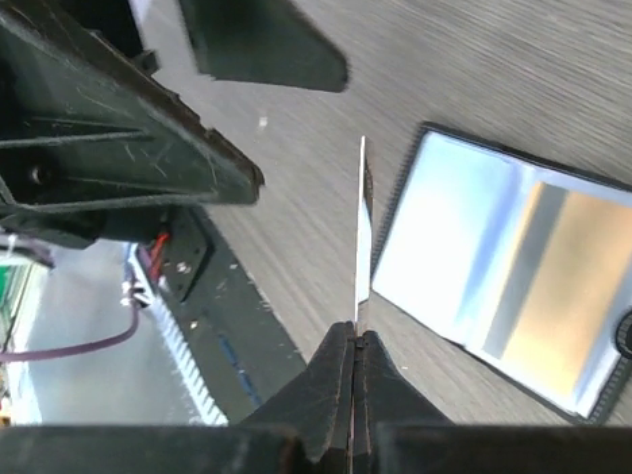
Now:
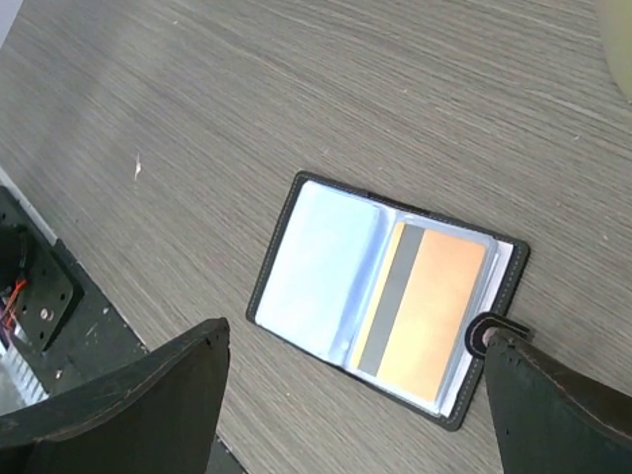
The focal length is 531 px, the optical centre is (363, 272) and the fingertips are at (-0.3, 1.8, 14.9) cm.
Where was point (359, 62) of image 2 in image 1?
out of view
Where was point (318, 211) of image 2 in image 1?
[441, 167]
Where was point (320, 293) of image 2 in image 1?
[442, 261]
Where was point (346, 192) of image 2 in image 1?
[474, 145]
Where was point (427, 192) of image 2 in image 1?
[574, 144]
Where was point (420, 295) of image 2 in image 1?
[558, 271]
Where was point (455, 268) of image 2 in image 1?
[605, 239]
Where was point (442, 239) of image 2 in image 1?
[590, 203]
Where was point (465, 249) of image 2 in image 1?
[619, 216]
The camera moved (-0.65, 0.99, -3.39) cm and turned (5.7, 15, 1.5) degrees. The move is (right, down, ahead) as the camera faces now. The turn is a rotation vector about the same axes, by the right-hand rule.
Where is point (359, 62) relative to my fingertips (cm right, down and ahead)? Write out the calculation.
Same point in image 1: out of view, so can't triangulate
Estimated depth: about 33.7 cm
Right of the camera = (x - centre x) * depth / focal length = (359 - 363) * 33.7 / 531 = -0.3 cm
Down from the camera = (y - centre y) * depth / focal length = (62 - 272) * 33.7 / 531 = -13.3 cm
Offset = (right, down, depth) - fingertips = (-0.3, -13.3, 33.7) - (-0.3, 1.8, 14.9) = (0.0, -15.1, 18.8) cm
If I closed now, would that point be between the fingertips? no
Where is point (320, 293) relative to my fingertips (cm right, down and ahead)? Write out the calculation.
Same point in image 1: (442, 261)
Lens distortion: small
With the camera's turn undone = (442, 261) rotated by (-5.7, -15, -1.5) degrees = (302, 314)
Disparity in y = 314 - 293 = 21 px
Pixels from centre = 314 - 272 = 42 px
Depth = (focal length * move down - pixels from centre * move ahead) / disparity = (531 * 0.99 - 42 * (-3.39)) / 21 = (525.69 - (-142.38)) / 21 = 668.07 / 21 = 31.8 cm
Right of the camera = (x - centre x) * depth / focal length = (320 - 363) * 31.8 / 531 = -2.6 cm
Down from the camera = (y - centre y) * depth / focal length = (293 - 272) * 31.8 / 531 = 1.3 cm
Offset = (right, down, depth) - fingertips = (-2.6, 1.3, 31.8) - (-0.3, 1.8, 14.9) = (-2.3, -0.5, 16.9) cm
If I closed now, would that point be between the fingertips? no
